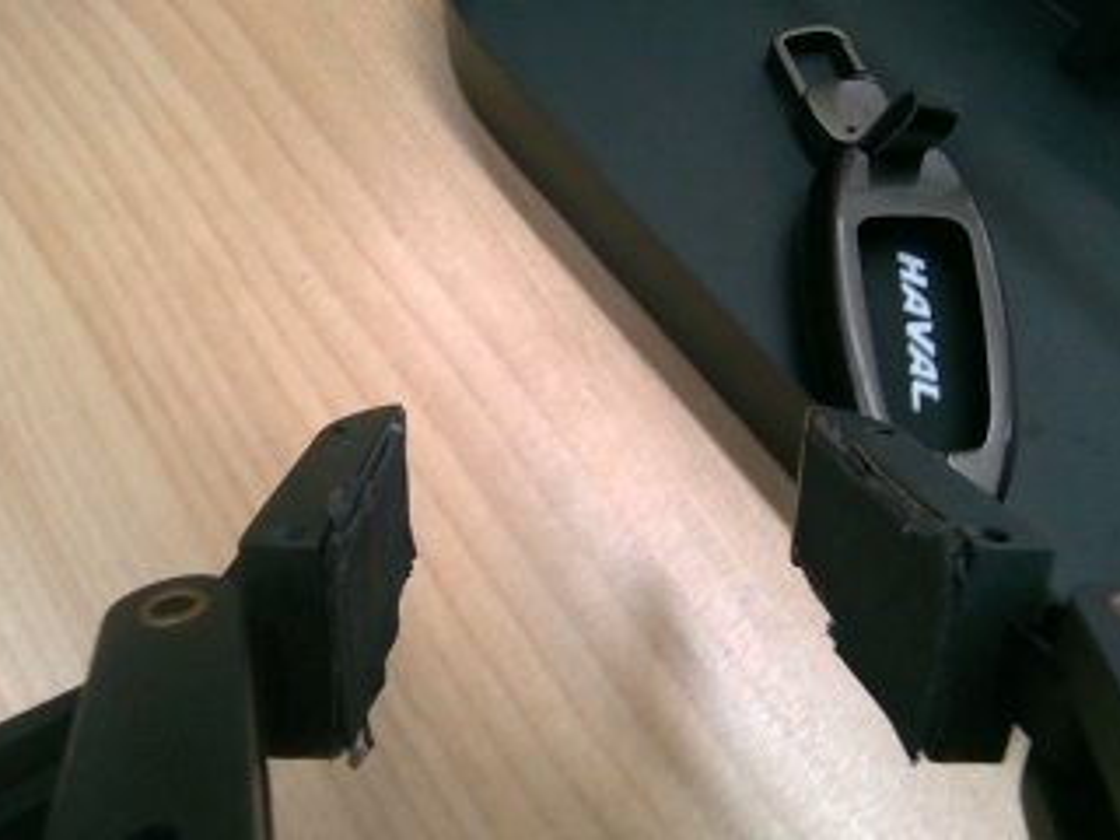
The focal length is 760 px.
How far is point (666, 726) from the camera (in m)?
0.15
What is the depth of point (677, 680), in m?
0.15
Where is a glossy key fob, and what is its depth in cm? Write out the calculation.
Pixel: (908, 323)
Opposite edges: (807, 271), (992, 253)
Size in the image = √((992 − 807)² + (271 − 253)²) = 186 px
Actual size ≈ 4.0 cm
Distance = focal length × actual size ÷ size in the image = 760 × 4.0 ÷ 186 = 16.3 cm
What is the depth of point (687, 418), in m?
0.17
